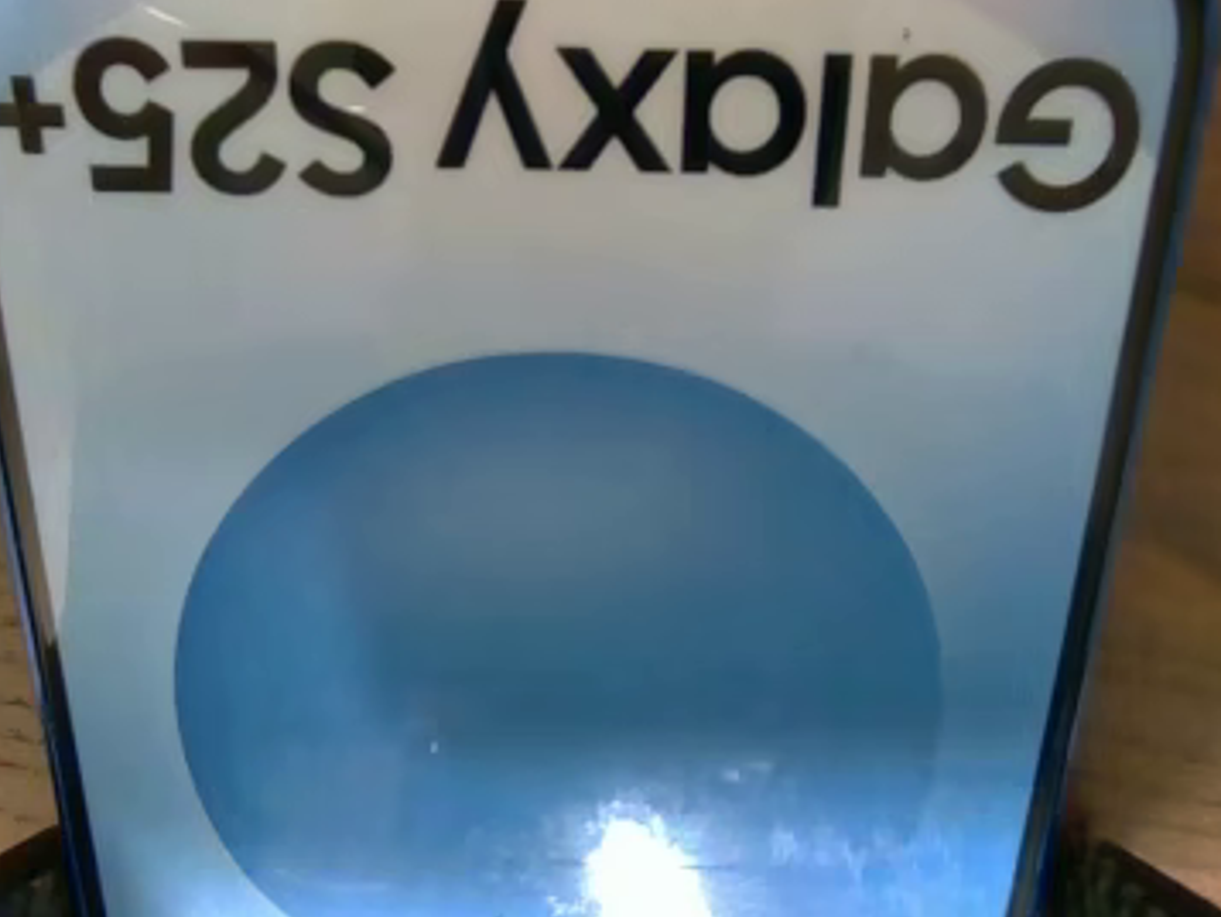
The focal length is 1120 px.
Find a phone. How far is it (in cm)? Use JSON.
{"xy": [562, 227], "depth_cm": 6.6}
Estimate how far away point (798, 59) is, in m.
0.06
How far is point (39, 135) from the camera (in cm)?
6.5
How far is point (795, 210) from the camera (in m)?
0.07
